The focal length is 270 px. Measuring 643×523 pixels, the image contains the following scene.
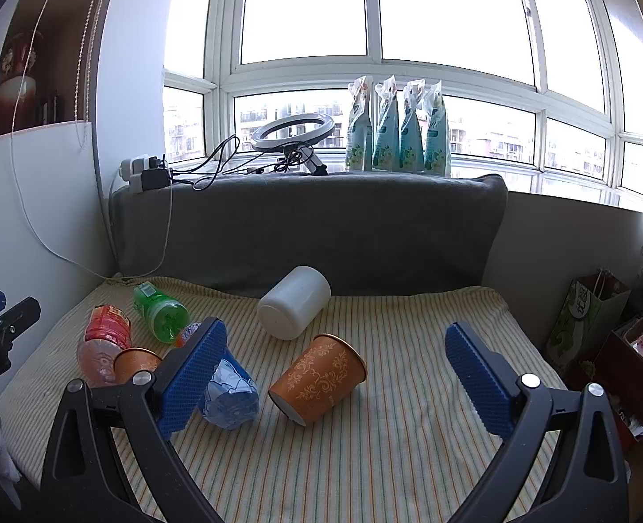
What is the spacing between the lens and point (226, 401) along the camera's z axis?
215 millimetres

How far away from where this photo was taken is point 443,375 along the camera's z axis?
283 mm

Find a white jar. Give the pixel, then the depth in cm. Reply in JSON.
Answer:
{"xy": [294, 302], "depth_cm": 34.7}

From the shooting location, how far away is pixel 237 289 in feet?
1.642

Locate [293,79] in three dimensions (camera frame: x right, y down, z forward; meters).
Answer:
(-0.130, -0.780, 0.987)

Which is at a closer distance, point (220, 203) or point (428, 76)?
point (220, 203)

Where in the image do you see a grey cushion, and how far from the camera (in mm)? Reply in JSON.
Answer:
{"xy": [309, 230], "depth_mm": 459}

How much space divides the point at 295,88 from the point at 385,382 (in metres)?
1.185

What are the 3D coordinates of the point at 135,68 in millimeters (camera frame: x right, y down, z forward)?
(-538, -529, 485)

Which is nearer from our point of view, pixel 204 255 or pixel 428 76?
pixel 204 255

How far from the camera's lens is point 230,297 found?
48.9cm

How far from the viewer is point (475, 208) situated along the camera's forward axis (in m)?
0.414

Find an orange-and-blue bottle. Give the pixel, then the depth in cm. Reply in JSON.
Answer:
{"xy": [224, 386], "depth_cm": 21.8}

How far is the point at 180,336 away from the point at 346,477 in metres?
0.235

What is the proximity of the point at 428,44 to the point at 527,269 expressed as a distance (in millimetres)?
1097

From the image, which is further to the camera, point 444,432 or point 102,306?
point 102,306

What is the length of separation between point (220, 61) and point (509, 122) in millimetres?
1423

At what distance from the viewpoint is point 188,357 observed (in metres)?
0.082

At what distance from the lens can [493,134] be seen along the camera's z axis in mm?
1022

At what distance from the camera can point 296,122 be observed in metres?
0.777
